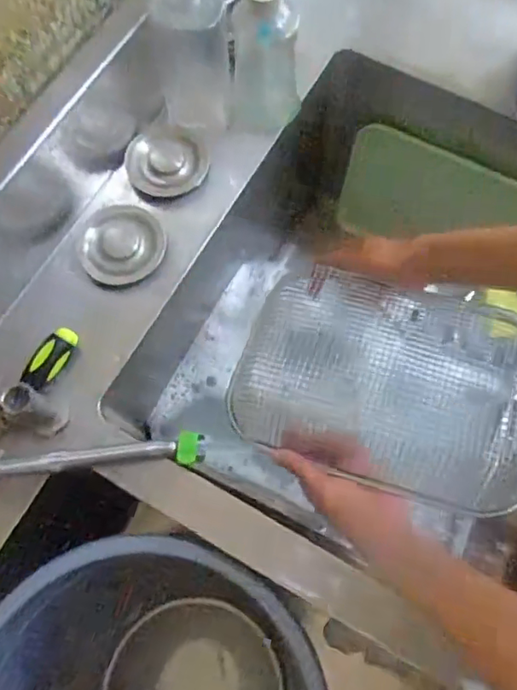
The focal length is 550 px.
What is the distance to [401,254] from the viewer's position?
0.52m

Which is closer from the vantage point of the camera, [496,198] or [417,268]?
[417,268]

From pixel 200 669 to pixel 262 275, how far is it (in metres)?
0.49

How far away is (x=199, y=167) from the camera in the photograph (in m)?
0.58

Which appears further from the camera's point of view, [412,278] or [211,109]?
[211,109]

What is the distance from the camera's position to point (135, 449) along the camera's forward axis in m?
0.48

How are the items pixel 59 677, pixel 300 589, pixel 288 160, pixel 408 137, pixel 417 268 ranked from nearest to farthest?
pixel 300 589 < pixel 417 268 < pixel 59 677 < pixel 408 137 < pixel 288 160

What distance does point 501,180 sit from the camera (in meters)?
0.67

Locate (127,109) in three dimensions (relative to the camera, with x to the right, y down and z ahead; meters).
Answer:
(-0.143, -0.259, 0.598)

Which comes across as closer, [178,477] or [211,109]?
[178,477]

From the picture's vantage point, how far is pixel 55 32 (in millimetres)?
483

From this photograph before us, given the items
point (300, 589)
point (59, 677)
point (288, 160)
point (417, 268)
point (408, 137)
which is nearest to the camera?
point (300, 589)

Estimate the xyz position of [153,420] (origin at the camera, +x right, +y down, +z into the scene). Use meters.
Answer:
(-0.127, 0.091, 0.672)

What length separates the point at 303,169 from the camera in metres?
0.79

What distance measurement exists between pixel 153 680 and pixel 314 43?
80.7 cm

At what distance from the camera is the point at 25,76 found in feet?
1.57

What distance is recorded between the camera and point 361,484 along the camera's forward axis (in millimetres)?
487

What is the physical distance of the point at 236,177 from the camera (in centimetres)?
59.0

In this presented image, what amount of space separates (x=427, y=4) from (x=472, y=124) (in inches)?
6.31

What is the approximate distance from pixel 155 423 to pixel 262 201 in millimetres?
389

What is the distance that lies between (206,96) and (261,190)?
8.29 inches

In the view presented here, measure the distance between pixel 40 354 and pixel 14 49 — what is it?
257 mm

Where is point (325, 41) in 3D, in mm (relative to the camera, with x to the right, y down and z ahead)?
(87, -390, 690)
